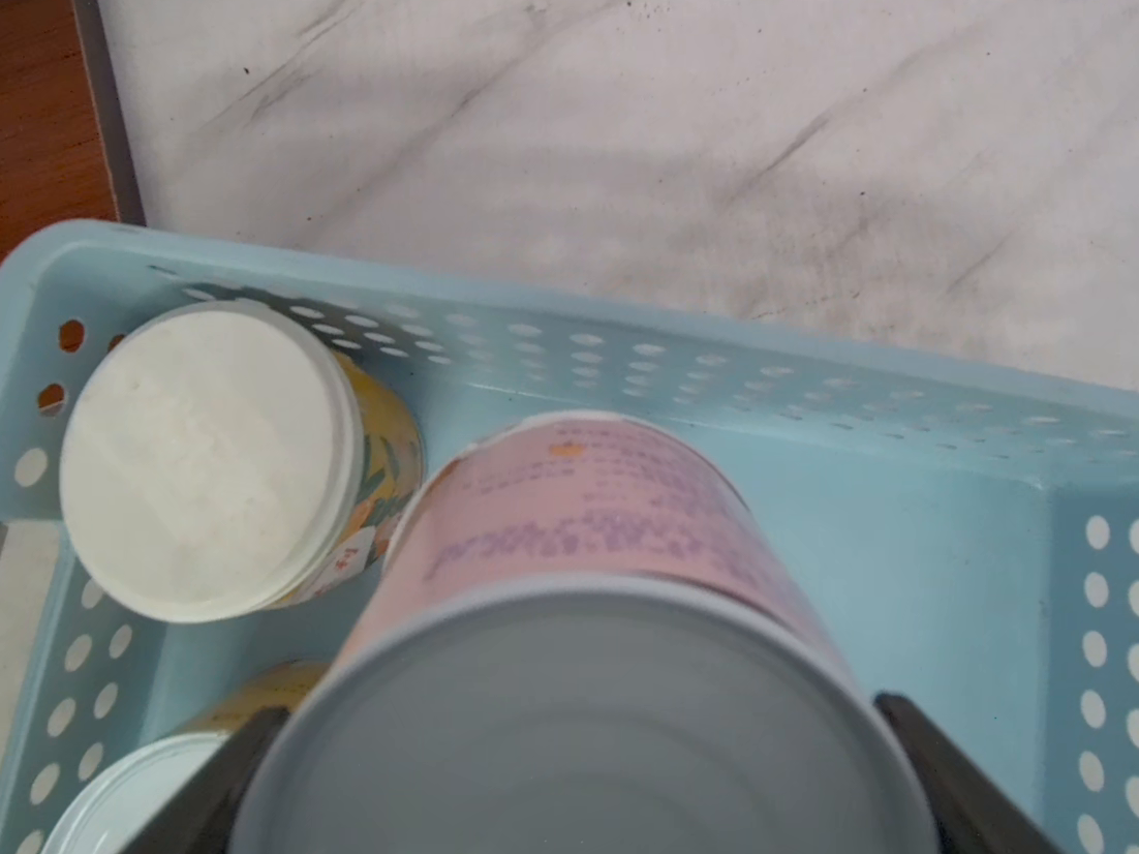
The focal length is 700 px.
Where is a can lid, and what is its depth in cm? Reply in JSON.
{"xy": [211, 436], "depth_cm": 15.5}
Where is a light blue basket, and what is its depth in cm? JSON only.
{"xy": [1038, 540], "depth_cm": 21.8}
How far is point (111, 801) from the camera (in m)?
0.155
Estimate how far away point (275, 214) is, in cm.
24.6
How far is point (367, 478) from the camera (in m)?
0.167
